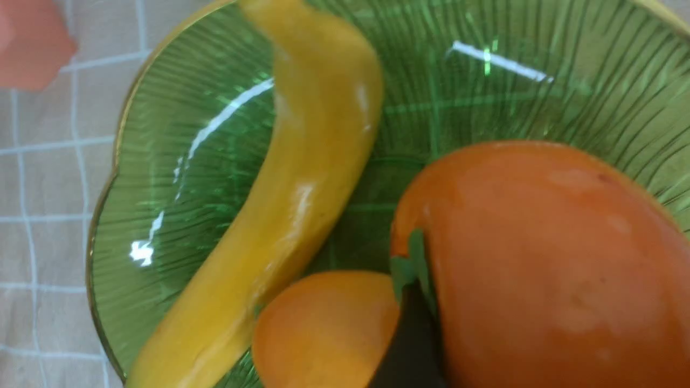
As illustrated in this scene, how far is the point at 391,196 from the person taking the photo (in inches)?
8.40

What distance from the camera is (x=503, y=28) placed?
16.3 cm

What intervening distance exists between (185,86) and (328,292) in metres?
0.106

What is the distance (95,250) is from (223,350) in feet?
0.253

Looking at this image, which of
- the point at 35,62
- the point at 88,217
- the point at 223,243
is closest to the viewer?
the point at 223,243

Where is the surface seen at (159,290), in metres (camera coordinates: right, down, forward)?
(-0.094, 0.042, 0.236)

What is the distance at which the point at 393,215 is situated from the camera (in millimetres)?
213

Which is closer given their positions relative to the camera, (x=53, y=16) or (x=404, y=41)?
(x=404, y=41)

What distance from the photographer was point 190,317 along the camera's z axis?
0.202m

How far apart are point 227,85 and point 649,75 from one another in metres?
0.155

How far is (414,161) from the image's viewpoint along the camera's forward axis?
20.8 cm

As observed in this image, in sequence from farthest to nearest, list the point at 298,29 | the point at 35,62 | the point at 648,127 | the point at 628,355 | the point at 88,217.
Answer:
the point at 88,217, the point at 35,62, the point at 298,29, the point at 648,127, the point at 628,355

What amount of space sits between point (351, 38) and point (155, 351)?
0.151 meters

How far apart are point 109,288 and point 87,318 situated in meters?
0.085

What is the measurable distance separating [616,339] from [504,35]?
11.3 centimetres

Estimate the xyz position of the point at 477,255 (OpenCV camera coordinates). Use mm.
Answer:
(24, 10, 96)

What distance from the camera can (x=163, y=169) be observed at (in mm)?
221

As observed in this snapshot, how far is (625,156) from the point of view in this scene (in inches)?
6.40

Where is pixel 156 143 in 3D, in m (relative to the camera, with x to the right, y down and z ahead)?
(-0.088, -0.026, 0.216)

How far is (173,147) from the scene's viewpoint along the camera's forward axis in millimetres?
218

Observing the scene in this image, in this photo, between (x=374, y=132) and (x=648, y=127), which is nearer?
(x=648, y=127)

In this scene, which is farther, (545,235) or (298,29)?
(298,29)

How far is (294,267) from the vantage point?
19.9cm
